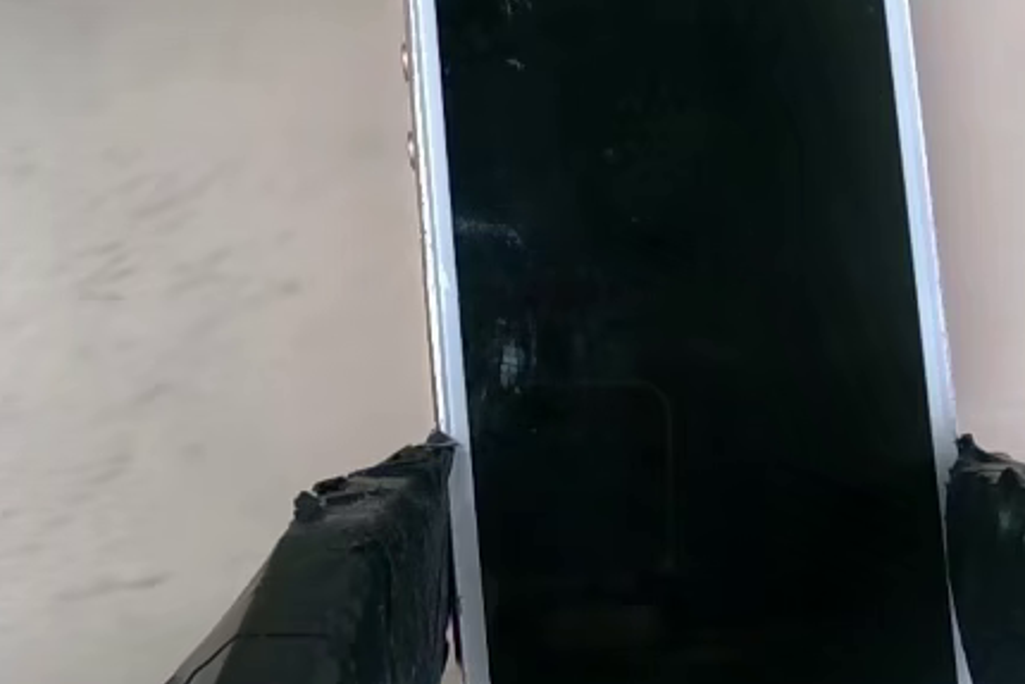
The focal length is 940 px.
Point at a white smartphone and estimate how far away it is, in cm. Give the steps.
Location: (694, 380)
Edge pixels: (434, 371), (942, 323)
Size in the image = sqrt((942 - 434)^2 + (371 - 323)^2) = 510 px
Physical size ≈ 5.4 cm
Distance from the camera = focal length * physical size / size in the image = 940 * 5.4 / 510 = 10.0 cm
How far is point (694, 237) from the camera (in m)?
0.099
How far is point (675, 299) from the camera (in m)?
0.098
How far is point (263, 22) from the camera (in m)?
0.118
